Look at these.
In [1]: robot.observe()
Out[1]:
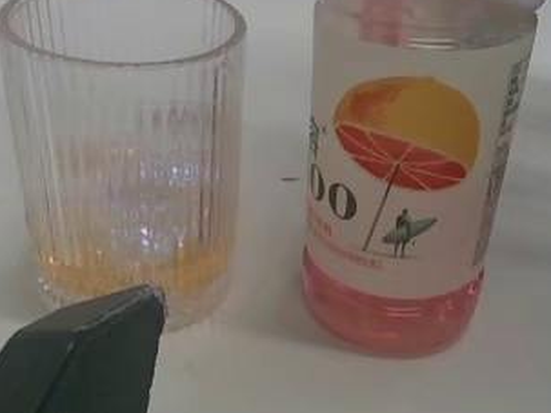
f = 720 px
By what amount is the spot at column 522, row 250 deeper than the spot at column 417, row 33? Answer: 10.7 centimeters
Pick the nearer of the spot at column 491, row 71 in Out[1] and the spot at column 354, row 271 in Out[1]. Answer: The spot at column 491, row 71 in Out[1]
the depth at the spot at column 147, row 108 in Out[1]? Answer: 19.1 centimeters
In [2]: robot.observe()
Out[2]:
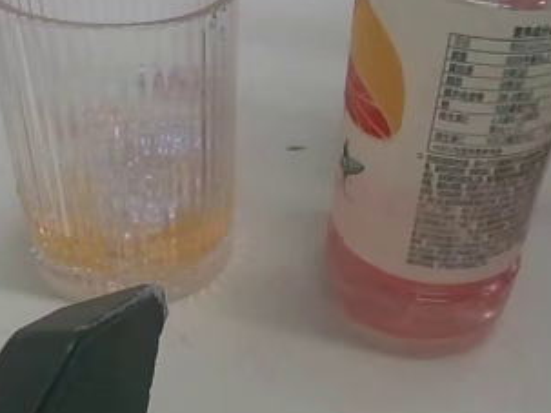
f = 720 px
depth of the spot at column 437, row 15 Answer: 16.8 centimeters
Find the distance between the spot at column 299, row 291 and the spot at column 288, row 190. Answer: 5.7 centimeters
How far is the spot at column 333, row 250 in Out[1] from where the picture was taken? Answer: 22.3 centimeters
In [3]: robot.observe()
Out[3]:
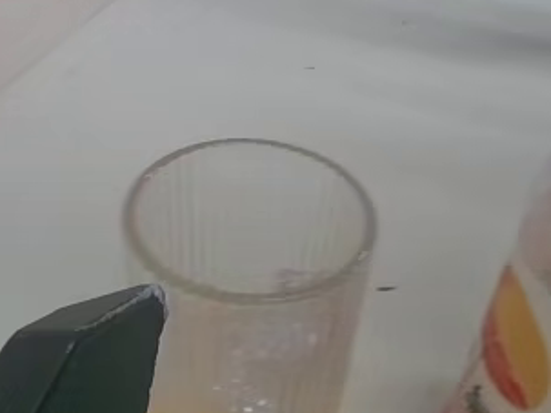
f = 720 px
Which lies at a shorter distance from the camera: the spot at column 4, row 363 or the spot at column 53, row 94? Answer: The spot at column 4, row 363
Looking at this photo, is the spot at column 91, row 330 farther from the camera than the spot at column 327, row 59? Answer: No
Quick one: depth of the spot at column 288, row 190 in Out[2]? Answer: 28.8 centimeters
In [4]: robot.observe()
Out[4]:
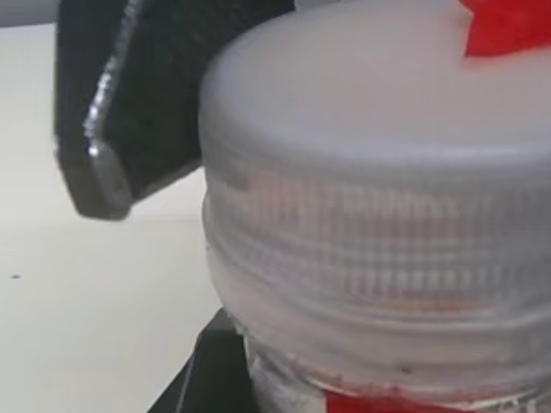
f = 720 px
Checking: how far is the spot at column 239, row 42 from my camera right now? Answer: 6.2 centimeters
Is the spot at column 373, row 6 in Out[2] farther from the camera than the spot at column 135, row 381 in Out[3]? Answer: Yes
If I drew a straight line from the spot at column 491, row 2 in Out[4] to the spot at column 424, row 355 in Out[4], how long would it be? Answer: 3.1 centimeters
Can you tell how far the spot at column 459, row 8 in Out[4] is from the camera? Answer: 6.3 centimeters
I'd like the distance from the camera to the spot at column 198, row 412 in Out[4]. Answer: 6.4 centimeters
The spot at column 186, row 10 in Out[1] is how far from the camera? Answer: 23.5 centimeters
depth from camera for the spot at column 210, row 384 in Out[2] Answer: 21.1 centimeters
